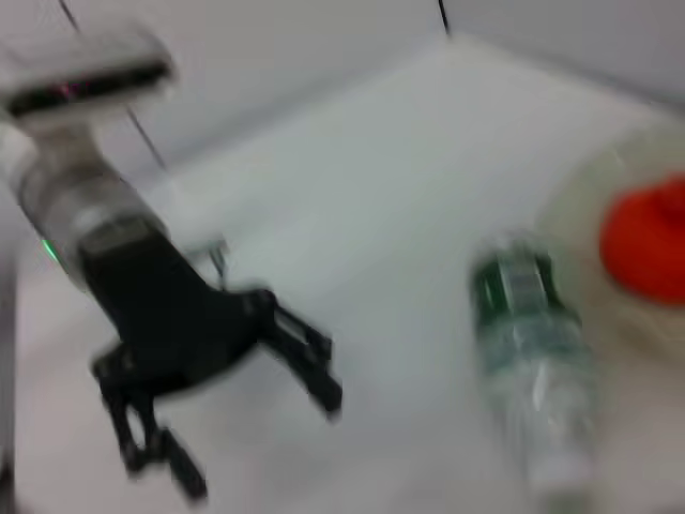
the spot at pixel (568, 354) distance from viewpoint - 33.6 centimetres
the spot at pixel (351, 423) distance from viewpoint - 41.1 centimetres
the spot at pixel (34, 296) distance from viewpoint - 67.6 centimetres
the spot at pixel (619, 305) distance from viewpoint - 40.3 centimetres
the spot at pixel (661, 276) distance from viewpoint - 37.4 centimetres
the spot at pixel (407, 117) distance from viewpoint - 70.8 centimetres
